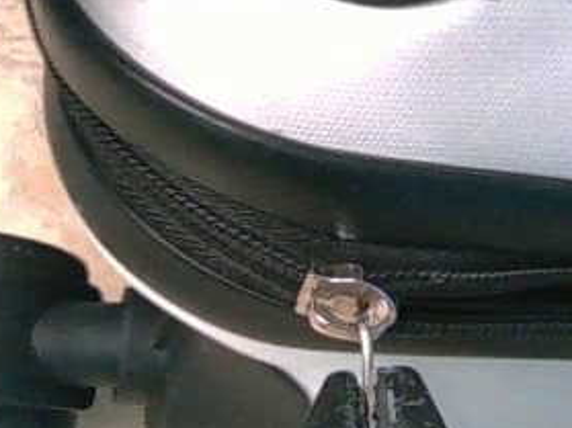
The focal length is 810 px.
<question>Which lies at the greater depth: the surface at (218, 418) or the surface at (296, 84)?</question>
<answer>Probably the surface at (218, 418).</answer>
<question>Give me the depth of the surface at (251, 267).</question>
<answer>It's about 0.127 m away.</answer>
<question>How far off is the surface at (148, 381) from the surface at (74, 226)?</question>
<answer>I get 0.117 m.</answer>
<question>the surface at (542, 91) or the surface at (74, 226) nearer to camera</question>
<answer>The surface at (542, 91) is nearer the lens.</answer>
